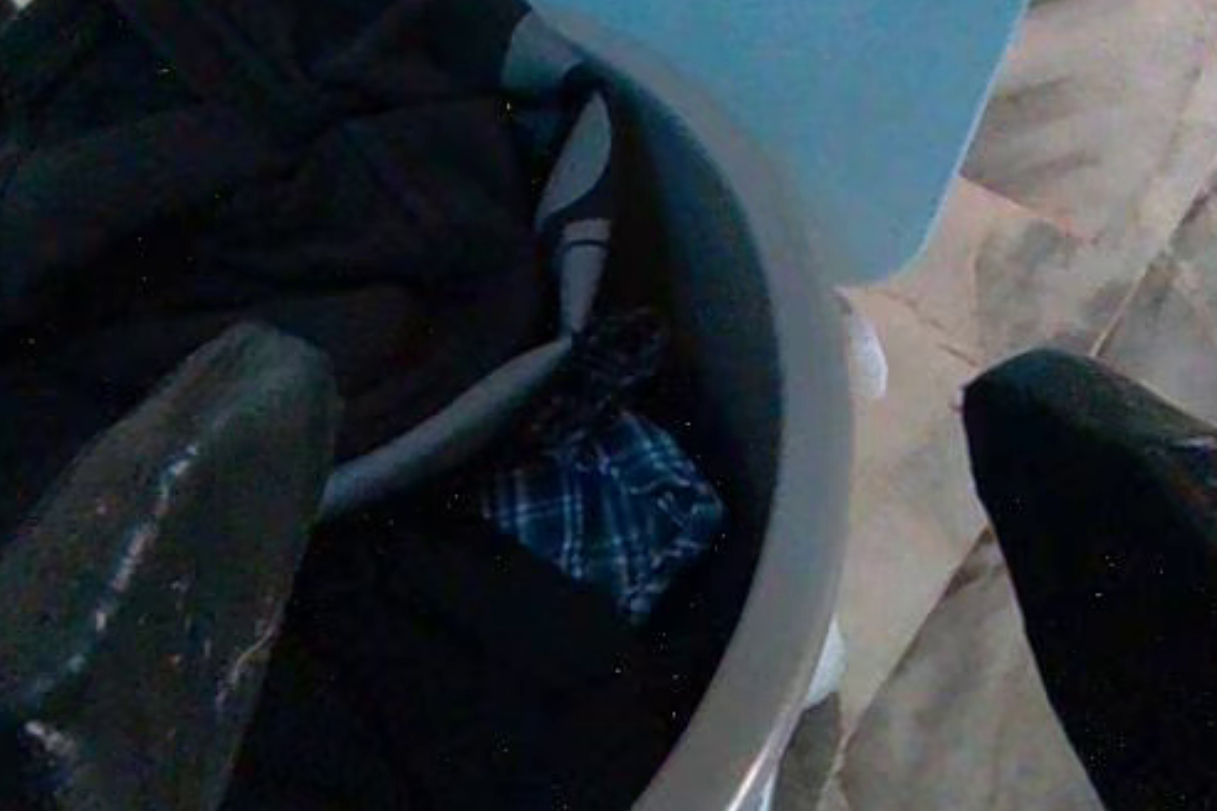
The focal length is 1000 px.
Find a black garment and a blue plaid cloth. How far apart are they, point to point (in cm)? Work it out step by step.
Black garment: at (1191, 594), depth ≈ 6.9 cm
Blue plaid cloth: at (612, 503), depth ≈ 26.3 cm
Gap across the image ≈ 4.2 cm
Depth gap = 26.3 - 6.9 = 19.4 cm
Straight-line distance = sqrt(gap across the image^2 + depth gap^2) = sqrt(4.2^2 + 19.4^2) = 19.8 cm
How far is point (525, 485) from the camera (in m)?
0.270
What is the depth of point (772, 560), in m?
0.173
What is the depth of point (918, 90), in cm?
31.2
